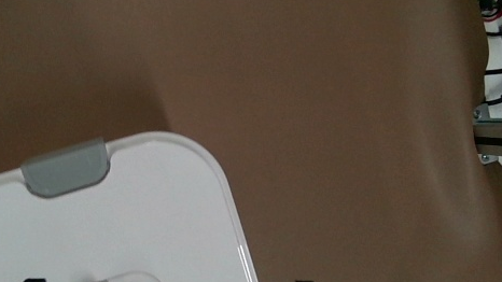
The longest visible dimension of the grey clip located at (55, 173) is 6.2 cm.
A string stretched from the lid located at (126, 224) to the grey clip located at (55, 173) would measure 6.7 cm.
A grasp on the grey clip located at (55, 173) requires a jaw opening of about 3.2 cm.
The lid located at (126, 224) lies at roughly 32.8 cm from the camera.
